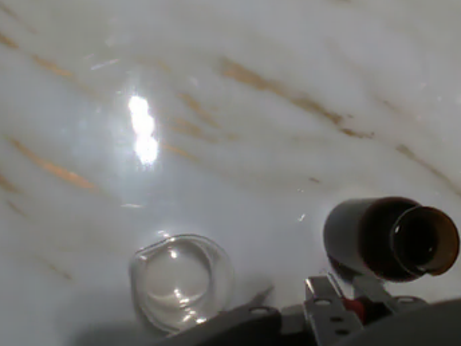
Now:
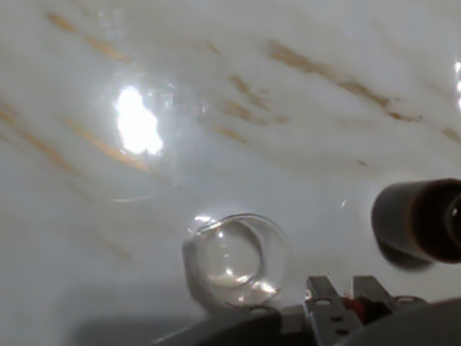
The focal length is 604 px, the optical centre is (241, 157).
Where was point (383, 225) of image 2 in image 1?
[334, 242]
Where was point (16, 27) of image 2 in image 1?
out of view
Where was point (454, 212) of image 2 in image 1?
[396, 231]
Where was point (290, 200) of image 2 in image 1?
[241, 218]
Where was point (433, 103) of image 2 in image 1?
[386, 120]
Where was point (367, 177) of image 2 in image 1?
[320, 194]
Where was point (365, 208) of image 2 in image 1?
[317, 224]
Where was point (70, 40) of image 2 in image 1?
[14, 58]
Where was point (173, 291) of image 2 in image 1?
[119, 311]
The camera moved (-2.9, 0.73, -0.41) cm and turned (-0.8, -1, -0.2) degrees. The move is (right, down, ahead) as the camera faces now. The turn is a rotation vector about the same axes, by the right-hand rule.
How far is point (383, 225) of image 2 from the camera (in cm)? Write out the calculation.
Match in image 1: (334, 242)
Lens distortion: small
Without the rotation = (334, 242) rotated by (0.8, 1, 0.2) degrees = (344, 234)
Disparity in x = 344 − 383 = -39 px
Pixels from centre = 344 − 241 = 103 px
Depth = (focal length × move right − pixels from centre × move ahead) ÷ disparity = (604 × (-2.9) − 103 × (-0.41)) ÷ (-39) = (-1751.6 − (-42.23)) ÷ (-39) = -1709.37 ÷ (-39) = 43.8 cm
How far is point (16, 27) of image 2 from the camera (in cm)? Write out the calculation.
Match in image 1: out of view, so can't triangulate
Estimated depth ≈ 41.9 cm
